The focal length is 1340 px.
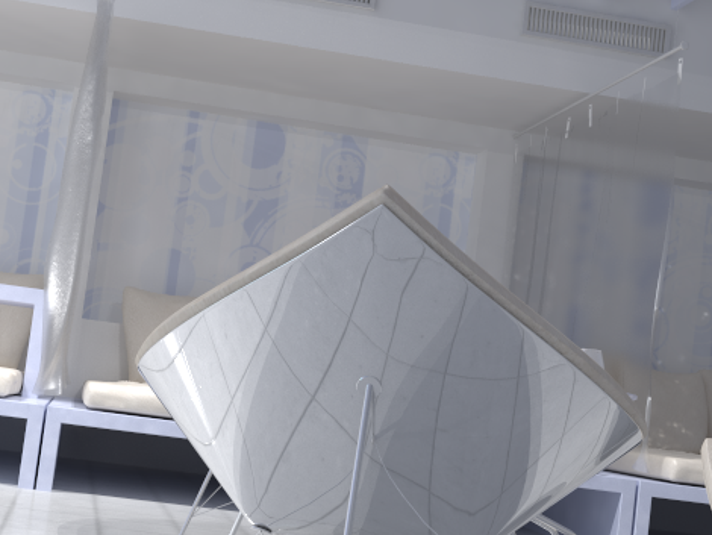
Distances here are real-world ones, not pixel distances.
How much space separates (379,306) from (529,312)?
0.22 metres

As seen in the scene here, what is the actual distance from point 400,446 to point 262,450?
23 cm

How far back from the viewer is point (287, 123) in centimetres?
717

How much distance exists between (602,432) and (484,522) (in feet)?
0.77

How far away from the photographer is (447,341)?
6.62 ft

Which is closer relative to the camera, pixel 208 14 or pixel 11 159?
pixel 208 14

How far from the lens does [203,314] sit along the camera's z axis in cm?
211

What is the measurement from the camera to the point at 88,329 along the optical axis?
6721 mm

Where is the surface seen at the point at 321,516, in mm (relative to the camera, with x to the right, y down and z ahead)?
(-56, 403, 2175)

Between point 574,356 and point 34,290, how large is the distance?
3.81 metres

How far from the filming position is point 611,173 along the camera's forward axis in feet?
19.2

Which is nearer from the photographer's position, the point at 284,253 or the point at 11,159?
the point at 284,253

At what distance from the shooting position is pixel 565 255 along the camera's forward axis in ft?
20.3

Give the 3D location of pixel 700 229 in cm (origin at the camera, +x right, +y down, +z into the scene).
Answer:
(191, -21, 765)

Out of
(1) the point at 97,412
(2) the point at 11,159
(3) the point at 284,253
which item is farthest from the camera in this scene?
(2) the point at 11,159

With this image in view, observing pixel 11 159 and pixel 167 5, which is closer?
pixel 167 5

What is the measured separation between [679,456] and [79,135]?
2700 mm

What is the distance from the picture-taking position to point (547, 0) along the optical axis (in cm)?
629

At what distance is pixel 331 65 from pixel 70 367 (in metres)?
1.99

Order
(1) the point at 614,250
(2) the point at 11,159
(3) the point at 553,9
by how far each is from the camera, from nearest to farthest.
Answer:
1. (1) the point at 614,250
2. (3) the point at 553,9
3. (2) the point at 11,159

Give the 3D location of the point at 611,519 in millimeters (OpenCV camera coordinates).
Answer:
(960, 951, 5154)

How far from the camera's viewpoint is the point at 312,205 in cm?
721

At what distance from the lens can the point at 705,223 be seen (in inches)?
302
